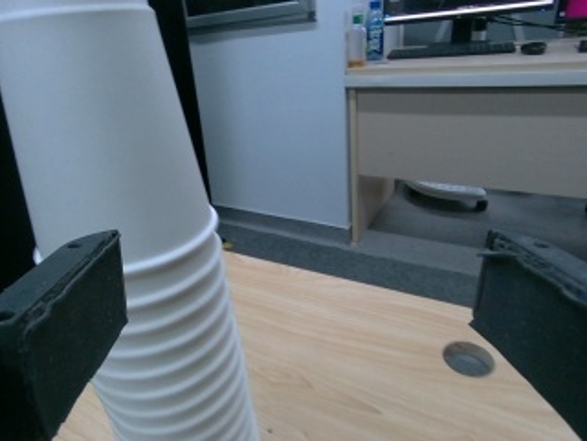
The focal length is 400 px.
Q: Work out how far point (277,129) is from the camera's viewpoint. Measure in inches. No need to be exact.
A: roughly 66 inches
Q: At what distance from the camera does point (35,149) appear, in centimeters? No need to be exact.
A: roughly 15 centimeters
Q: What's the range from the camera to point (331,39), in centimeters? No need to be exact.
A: roughly 143 centimeters
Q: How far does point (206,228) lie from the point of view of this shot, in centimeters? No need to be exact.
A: roughly 20 centimeters
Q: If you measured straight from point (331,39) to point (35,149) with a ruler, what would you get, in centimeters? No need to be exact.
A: roughly 143 centimeters
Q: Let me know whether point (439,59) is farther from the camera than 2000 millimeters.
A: no
